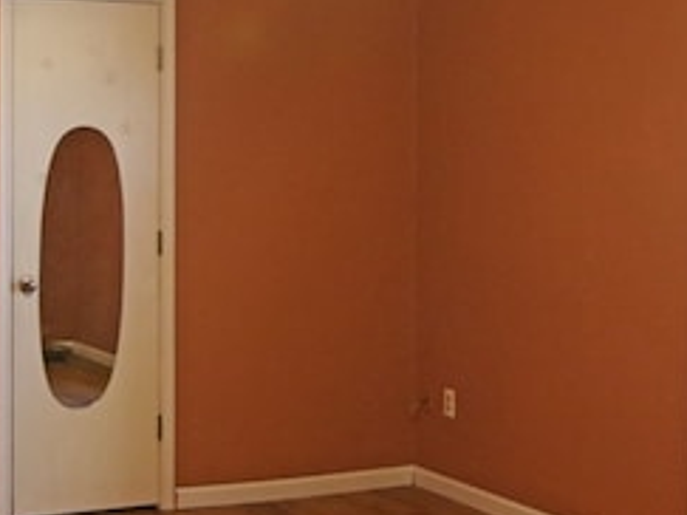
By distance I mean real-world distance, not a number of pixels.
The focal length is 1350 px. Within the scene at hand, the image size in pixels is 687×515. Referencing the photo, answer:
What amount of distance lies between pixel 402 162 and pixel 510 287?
85cm

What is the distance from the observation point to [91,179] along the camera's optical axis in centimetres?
535

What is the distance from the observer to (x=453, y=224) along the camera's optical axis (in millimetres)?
5842

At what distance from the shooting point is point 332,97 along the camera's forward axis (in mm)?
5842

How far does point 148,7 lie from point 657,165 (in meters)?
2.09

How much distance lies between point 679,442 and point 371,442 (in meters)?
1.67

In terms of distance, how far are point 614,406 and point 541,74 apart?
127 cm

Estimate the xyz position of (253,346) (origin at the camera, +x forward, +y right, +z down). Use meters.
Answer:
(5.73, -0.39, 0.37)

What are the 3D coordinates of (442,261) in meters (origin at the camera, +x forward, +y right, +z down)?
(5.93, 0.42, 0.01)

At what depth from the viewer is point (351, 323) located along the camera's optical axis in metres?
5.95

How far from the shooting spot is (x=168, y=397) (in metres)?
5.54

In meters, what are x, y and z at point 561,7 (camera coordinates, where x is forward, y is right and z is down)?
(5.14, 0.81, -0.94)

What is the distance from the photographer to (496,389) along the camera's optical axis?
5.60 m

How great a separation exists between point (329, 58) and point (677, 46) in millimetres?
1674

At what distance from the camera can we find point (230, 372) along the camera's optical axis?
5.68 meters

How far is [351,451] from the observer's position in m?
5.98

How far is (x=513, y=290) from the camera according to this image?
5.48 m

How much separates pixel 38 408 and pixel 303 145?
1.58m
